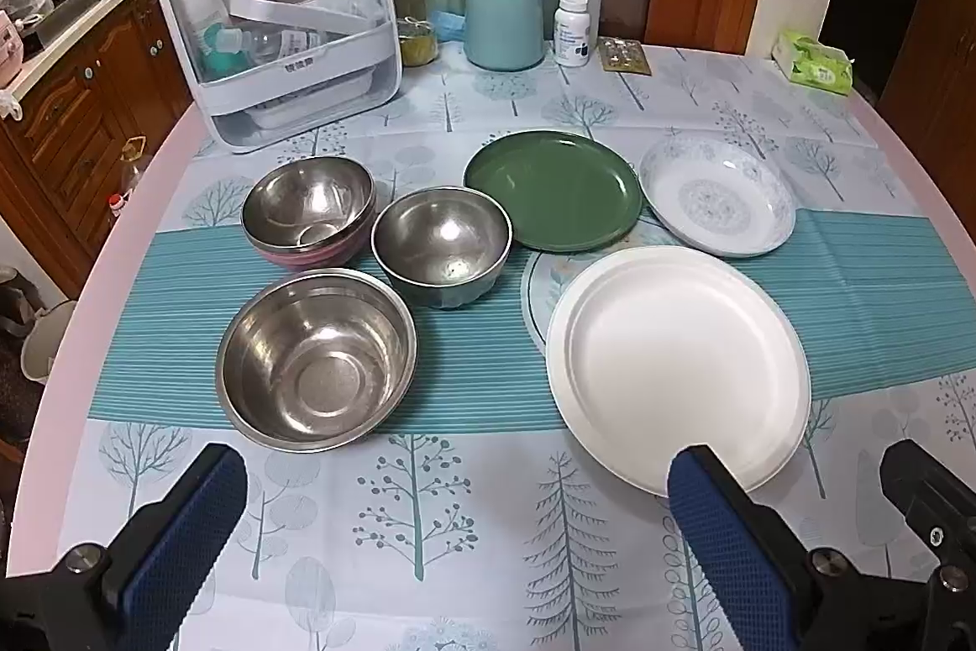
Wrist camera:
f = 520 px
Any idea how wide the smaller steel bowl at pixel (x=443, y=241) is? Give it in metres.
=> Something like 0.109 m.
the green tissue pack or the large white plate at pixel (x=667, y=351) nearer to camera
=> The large white plate, I think.
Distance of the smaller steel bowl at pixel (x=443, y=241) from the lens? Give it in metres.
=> That's 0.432 m.
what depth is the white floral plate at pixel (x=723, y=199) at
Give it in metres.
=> 0.492 m.
